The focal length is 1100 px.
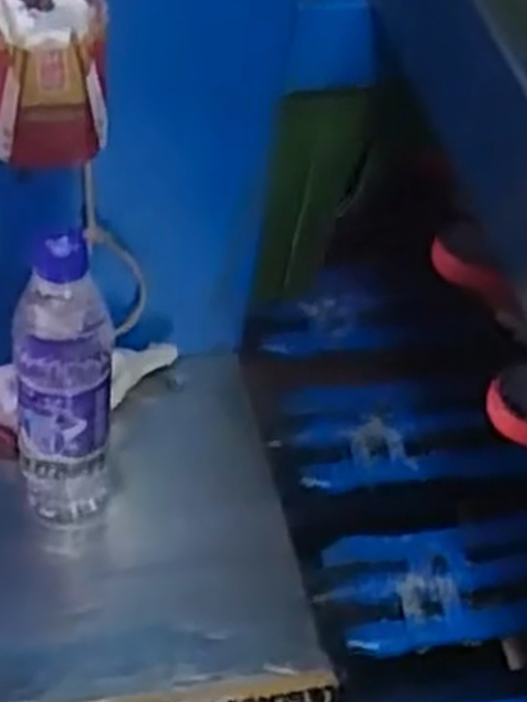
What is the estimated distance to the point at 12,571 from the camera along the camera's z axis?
33.54 inches

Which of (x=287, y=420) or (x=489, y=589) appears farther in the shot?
(x=287, y=420)

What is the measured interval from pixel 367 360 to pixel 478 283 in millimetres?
112

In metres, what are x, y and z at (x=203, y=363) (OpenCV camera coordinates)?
(-0.047, 0.011, 0.862)

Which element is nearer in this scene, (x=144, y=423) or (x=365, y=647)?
(x=365, y=647)

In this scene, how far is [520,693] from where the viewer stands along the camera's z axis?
2.473ft

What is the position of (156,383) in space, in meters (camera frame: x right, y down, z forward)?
(-0.083, 0.026, 0.851)

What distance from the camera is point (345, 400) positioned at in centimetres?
89.8

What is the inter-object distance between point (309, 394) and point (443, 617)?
215 millimetres

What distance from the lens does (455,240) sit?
2.805ft

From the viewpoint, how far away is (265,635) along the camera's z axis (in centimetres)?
72.9

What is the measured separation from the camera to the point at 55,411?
0.68 m

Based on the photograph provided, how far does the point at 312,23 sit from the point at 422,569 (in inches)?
15.05

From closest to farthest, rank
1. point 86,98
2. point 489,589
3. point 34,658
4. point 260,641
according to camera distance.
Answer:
point 86,98, point 260,641, point 489,589, point 34,658

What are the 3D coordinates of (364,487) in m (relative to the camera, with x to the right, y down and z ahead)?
(0.078, 0.106, 0.856)

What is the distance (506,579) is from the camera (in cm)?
81.4

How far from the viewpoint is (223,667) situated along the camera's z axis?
71.2 cm

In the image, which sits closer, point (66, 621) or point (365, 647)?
point (365, 647)

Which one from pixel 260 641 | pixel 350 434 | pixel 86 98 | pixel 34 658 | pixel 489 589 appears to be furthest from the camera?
pixel 34 658

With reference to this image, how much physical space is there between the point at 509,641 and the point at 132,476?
308mm

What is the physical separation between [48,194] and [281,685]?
36.0 centimetres

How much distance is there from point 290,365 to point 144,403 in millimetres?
131

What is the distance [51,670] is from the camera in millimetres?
967
